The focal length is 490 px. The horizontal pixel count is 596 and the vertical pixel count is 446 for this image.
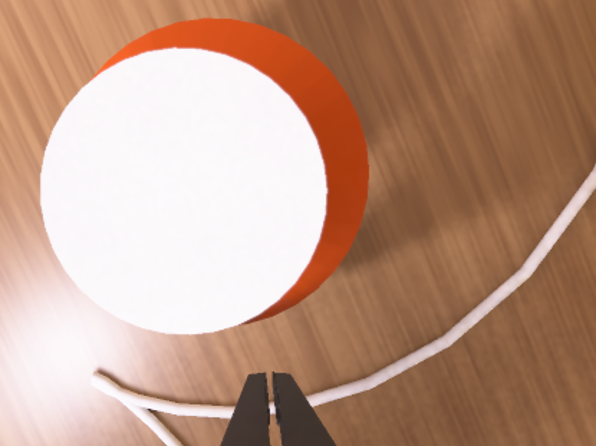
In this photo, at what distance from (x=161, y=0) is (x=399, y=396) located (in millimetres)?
173

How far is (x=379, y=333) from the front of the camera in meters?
0.19

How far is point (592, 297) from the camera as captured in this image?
200 mm

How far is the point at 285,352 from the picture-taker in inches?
7.56

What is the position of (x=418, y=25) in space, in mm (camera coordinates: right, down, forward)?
(42, -70, 180)

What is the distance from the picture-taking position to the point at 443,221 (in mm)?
190

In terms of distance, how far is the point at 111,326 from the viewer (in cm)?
18.5

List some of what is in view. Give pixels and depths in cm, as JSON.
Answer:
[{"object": "bottle", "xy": [206, 178], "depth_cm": 5.0}]

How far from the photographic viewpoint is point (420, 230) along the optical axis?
0.19m

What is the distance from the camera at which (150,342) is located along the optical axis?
0.19 metres

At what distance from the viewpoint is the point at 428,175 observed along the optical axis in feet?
0.62

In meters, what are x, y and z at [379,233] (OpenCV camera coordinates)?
(0.030, 0.004, 0.189)
